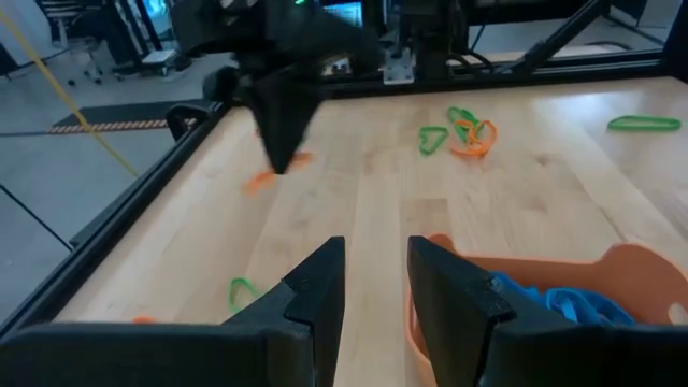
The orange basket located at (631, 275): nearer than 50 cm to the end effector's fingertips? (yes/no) Yes
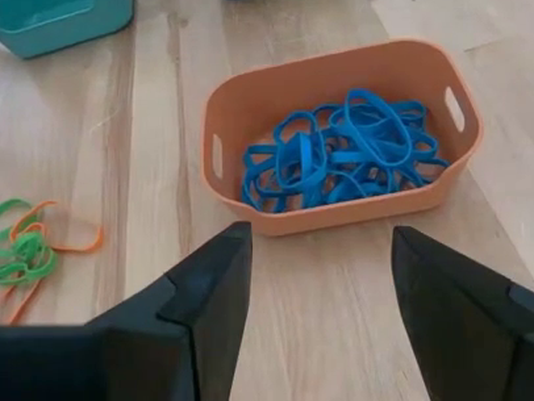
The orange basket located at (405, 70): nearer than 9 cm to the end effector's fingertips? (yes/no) No
